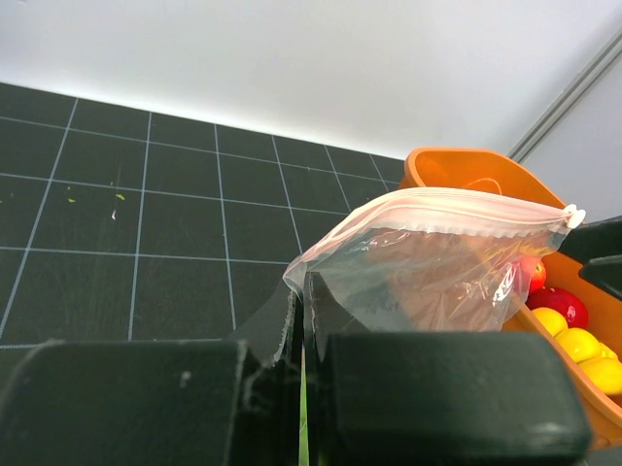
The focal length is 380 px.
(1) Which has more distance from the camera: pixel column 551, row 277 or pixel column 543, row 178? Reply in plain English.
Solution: I think pixel column 543, row 178.
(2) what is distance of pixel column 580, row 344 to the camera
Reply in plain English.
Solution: The camera is 0.392 m from pixel column 580, row 344.
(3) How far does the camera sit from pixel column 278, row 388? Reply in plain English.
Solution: That's 0.057 m.
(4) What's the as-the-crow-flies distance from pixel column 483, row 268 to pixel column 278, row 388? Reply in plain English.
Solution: roughly 0.196 m
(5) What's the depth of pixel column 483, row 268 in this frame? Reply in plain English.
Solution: Pixel column 483, row 268 sits about 0.222 m away.
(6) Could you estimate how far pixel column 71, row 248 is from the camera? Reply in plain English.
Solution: Around 0.407 m.
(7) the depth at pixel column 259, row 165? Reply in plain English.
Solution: Maybe 0.626 m.
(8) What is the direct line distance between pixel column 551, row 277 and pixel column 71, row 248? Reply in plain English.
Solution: 0.641 m
